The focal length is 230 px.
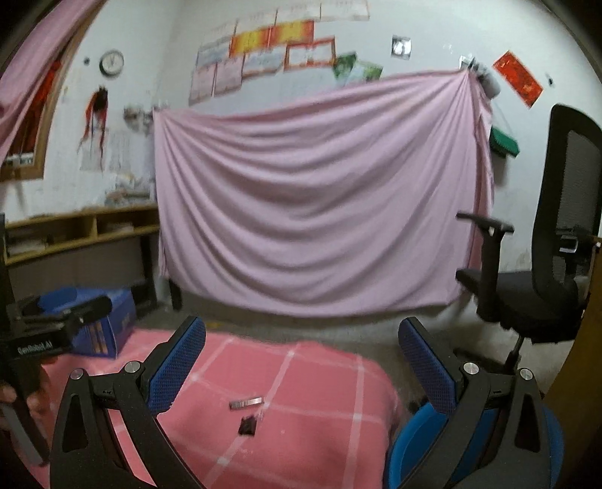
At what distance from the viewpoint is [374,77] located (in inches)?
31.97

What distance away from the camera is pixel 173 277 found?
119.1cm

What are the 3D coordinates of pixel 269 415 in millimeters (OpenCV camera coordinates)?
(-31, 171, 195)

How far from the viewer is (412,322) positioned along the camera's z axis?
0.309 ft

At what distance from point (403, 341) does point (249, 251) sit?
39.79 inches

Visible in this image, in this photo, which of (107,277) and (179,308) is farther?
(179,308)

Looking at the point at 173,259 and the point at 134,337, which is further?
the point at 173,259

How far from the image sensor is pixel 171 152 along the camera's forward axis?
42.65 inches

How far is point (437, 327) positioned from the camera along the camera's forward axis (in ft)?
3.088

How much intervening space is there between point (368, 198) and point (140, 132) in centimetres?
151.9

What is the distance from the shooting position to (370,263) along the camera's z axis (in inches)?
37.47

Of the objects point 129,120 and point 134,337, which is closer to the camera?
point 134,337

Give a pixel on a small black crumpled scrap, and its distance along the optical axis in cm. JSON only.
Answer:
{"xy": [248, 425], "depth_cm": 17.7}

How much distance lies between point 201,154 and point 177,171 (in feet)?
0.608

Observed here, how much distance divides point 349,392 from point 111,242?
1165 mm

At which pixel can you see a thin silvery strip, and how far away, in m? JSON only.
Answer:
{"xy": [247, 402], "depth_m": 0.213}

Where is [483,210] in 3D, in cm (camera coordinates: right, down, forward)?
(78.1, -17.2, 73.9)

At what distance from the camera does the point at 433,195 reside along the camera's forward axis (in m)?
0.847

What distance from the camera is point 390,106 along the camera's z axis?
801mm
